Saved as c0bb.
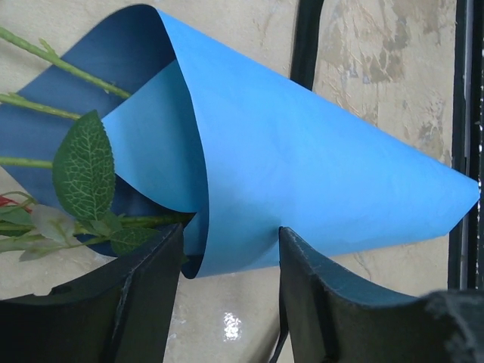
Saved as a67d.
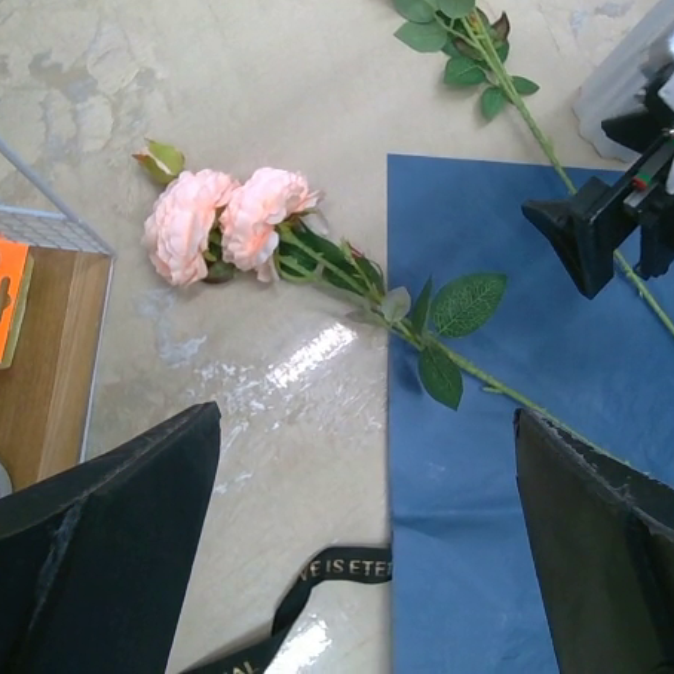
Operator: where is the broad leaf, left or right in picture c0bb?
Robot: left
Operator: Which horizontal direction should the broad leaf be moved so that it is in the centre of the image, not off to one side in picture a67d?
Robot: left
